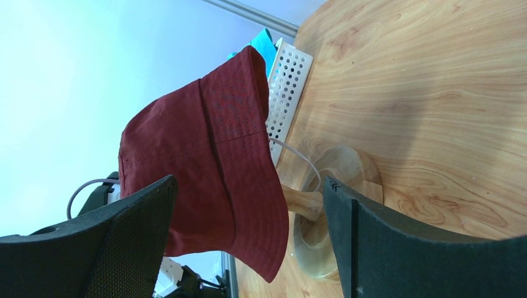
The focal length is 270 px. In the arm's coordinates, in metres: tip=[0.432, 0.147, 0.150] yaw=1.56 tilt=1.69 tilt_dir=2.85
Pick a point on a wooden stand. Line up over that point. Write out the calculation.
Wooden stand: at (345, 164)
Where the gripper would land: (443, 245)
Offset right in the image ≈ -0.028 m
Offset up in the image ≈ 0.117 m
Image right, in the arm's axes = (cos(yaw), sin(yaw)) = (cos(1.56), sin(1.56)) = (0.011, 1.000)
Image up, in the arm's axes = (-sin(yaw), cos(yaw)) = (-1.000, 0.011)
Move = offset right × image right + offset up × image up = -0.028 × (0.011, 1.000) + 0.117 × (-1.000, 0.011) = (-0.117, -0.027) m
New position = tip + move = (0.432, 0.147) + (-0.117, -0.027) = (0.315, 0.120) m
Distance to move = √((-0.117)² + (-0.027)²) = 0.120 m
Lined up already (within 0.02 m)? 0.120 ≥ 0.02, so no
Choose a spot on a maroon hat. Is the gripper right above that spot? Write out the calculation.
Maroon hat: at (194, 136)
Where the gripper would land: (443, 245)
Offset right in the image ≈ -0.021 m
Offset up in the image ≈ 0.057 m
Image right, in the arm's axes = (cos(yaw), sin(yaw)) = (cos(1.56), sin(1.56)) = (0.011, 1.000)
Image up, in the arm's axes = (-sin(yaw), cos(yaw)) = (-1.000, 0.011)
Move = offset right × image right + offset up × image up = -0.021 × (0.011, 1.000) + 0.057 × (-1.000, 0.011) = (-0.057, -0.020) m
New position = tip + move = (0.432, 0.147) + (-0.057, -0.020) = (0.375, 0.127) m
Distance to move = √((-0.057)² + (-0.020)²) = 0.060 m
Lined up (within 0.02 m)? 0.060 ≥ 0.02, so no
